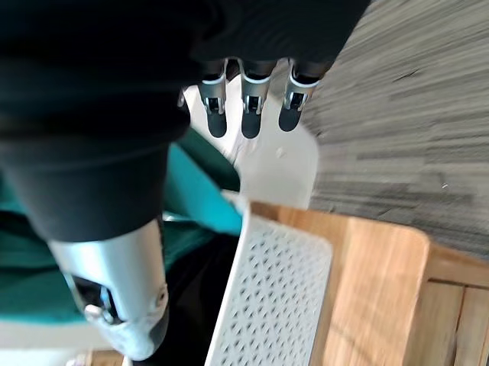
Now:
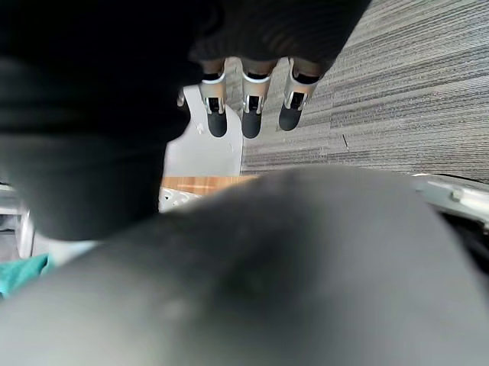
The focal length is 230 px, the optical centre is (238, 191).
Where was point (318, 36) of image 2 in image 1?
on the gripper
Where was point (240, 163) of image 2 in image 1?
[312, 189]
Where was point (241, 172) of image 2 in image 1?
[312, 198]
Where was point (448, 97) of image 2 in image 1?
out of view
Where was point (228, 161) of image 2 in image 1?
[300, 184]
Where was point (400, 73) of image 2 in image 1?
out of view
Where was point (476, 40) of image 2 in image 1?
out of view
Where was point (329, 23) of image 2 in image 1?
on the gripper
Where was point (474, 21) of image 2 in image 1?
out of view
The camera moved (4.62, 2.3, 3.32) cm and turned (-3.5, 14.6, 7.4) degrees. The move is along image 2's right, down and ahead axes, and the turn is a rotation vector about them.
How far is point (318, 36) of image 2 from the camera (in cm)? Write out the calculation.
In image 1: it moves with the camera, so can't triangulate
Estimated depth: about 6.1 cm
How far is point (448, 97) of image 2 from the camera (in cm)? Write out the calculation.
In image 1: out of view, so can't triangulate
Estimated depth: about 59.3 cm
